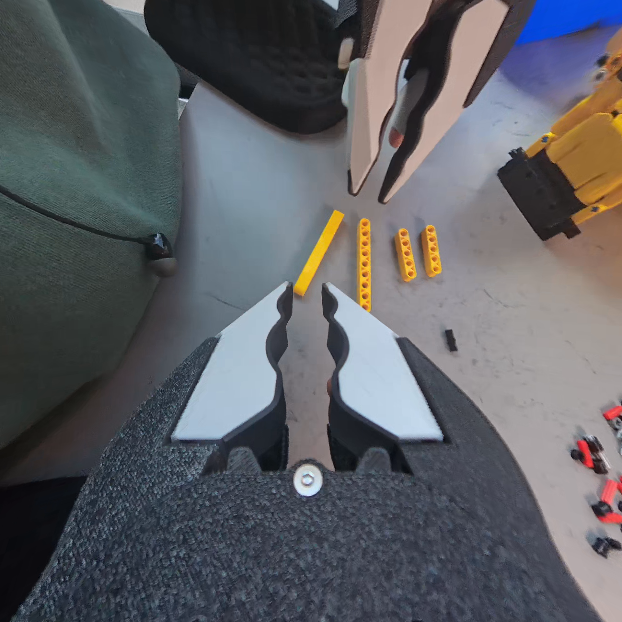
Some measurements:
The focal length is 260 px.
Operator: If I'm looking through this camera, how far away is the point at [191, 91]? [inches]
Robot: Roughly 8.6in from the viewpoint.
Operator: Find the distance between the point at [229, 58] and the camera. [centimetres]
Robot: Roughly 19.7cm from the viewpoint.
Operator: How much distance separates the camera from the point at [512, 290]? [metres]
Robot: 0.208m.
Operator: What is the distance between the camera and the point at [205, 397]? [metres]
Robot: Estimated at 0.073m.
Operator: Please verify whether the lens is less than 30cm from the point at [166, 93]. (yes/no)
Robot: Yes.
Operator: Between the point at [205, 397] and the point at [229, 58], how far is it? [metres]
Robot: That's roughly 0.250m.
